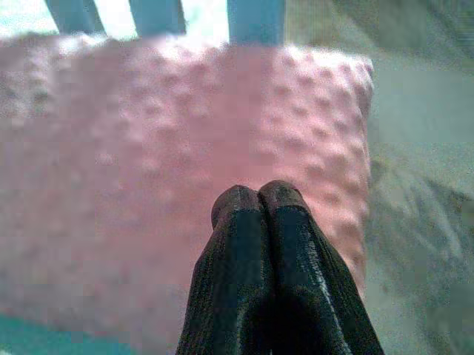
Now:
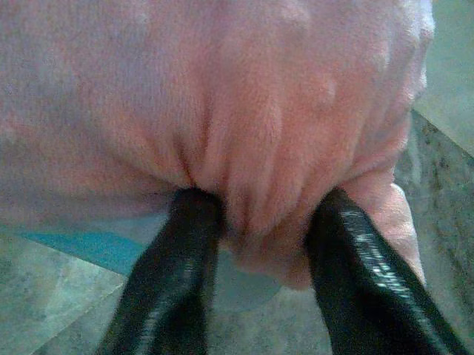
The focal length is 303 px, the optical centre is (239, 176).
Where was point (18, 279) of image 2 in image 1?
out of view
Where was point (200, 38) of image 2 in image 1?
[94, 266]
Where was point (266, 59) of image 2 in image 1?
[124, 270]
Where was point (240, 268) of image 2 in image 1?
out of view
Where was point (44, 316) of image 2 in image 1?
out of view
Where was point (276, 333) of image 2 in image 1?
out of view
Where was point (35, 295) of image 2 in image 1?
out of view
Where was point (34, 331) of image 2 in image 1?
out of view
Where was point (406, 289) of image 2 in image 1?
on the gripper
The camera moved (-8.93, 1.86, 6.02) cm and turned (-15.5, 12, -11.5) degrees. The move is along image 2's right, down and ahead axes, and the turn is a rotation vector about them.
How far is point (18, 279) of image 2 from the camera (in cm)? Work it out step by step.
In image 1: out of view, so can't triangulate
Estimated depth ≈ 37.4 cm
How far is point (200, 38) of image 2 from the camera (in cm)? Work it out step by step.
In image 1: (94, 266)
Lens distortion: small
Without the rotation = (94, 266) rotated by (15.5, -12, 11.5) degrees = (4, 148)
Disparity in x = 4 - 200 = -196 px
Pixels from centre = 4 - 239 = -235 px
Depth = (focal length × move right - pixels from centre × move ahead) / disparity = (303 × (-8.93) - (-235) × 6.02) / (-196) = (-2705.79 - (-1414.7)) / (-196) = -1291.09 / (-196) = 6.6 cm
